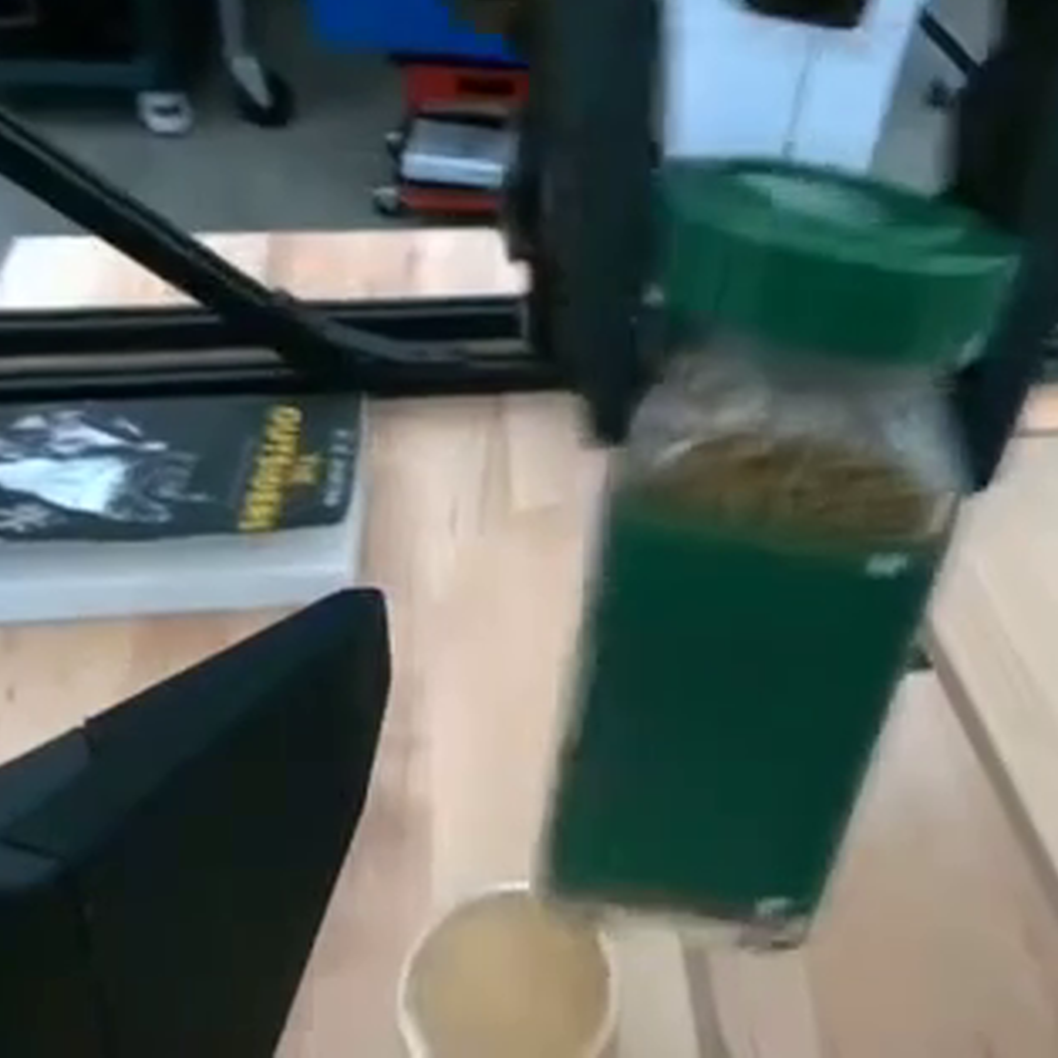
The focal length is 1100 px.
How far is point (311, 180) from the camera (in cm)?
225.2
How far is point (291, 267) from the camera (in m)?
0.715
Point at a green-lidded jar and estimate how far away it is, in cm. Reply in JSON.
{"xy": [786, 470], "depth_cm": 12.1}
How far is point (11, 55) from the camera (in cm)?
232.3
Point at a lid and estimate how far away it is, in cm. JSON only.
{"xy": [823, 264], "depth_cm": 11.2}
